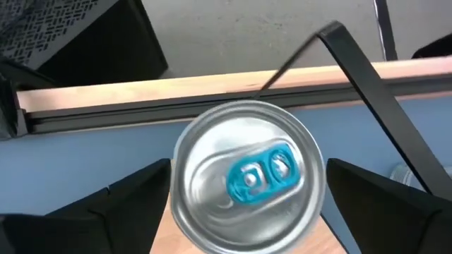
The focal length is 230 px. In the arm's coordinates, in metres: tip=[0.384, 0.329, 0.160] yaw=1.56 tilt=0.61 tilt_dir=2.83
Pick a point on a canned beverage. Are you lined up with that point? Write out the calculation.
Canned beverage: pixel (248, 173)
Spot straight below the gripper: (248, 169)
Gap right in the picture ≈ 0.000 m
Gap up in the picture ≈ -0.002 m
Picture right, in the arm's axes = (cos(yaw), sin(yaw)) = (cos(1.56), sin(1.56)) = (0.011, 1.000)
Picture up, in the arm's axes = (-sin(yaw), cos(yaw)) = (-1.000, 0.011)
Move = gap right × picture right + gap up × picture up = 0.000 × (0.011, 1.000) + (-0.002) × (-1.000, 0.011) = (0.002, 0.000) m
Target = tip + move = (0.384, 0.329) + (0.002, 0.000) = (0.386, 0.329) m
Distance to move = √(0.002² + 0.000²) = 0.002 m
Lined up (within 0.02 m)? 0.002 < 0.02, so yes
